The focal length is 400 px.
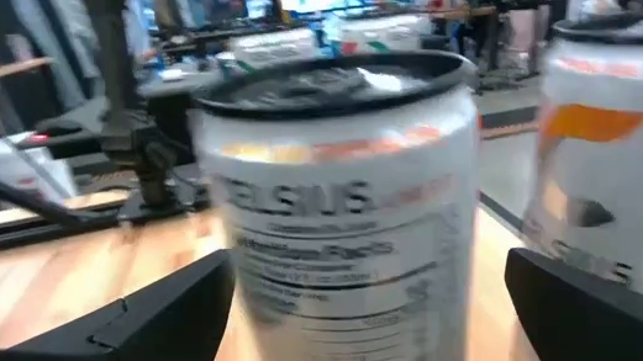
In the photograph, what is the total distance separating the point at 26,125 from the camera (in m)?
3.442

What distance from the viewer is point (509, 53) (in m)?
4.257

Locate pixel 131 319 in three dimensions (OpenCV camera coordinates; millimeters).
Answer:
(-31, 23, 66)

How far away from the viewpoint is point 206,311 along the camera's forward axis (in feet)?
0.284

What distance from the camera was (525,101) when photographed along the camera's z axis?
377.0 centimetres

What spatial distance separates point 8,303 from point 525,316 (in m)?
0.655

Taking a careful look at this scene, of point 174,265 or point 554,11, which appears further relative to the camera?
point 554,11

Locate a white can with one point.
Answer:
[347, 218]

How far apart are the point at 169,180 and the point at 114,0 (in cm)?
30.3

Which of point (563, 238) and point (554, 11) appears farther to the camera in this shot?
point (554, 11)

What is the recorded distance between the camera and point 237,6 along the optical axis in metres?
1.014

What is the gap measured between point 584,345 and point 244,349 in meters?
0.386

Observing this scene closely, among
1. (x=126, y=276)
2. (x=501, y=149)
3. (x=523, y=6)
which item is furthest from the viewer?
(x=523, y=6)

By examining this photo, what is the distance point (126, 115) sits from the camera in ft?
2.103

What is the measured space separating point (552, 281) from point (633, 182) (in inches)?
1.18

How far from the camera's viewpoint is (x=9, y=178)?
225.8 centimetres

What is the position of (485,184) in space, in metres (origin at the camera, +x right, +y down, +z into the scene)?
(1.001, 0.023, 2.387)

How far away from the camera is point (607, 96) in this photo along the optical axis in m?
0.086
